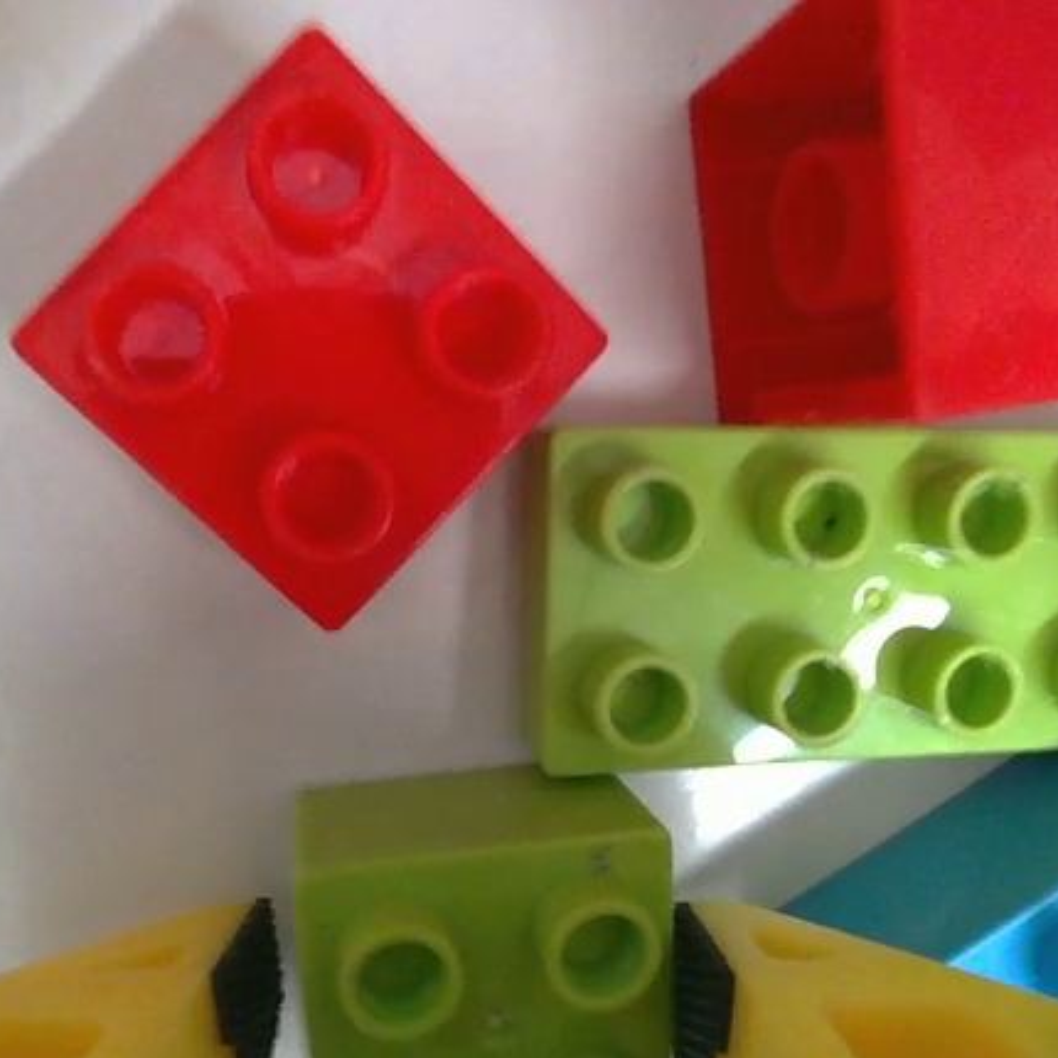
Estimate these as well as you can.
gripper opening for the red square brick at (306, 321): 3.1 centimetres.
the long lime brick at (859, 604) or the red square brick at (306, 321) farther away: The long lime brick.
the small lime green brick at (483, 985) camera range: 8.2 centimetres.
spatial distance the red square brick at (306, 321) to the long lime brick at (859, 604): 5.7 centimetres.
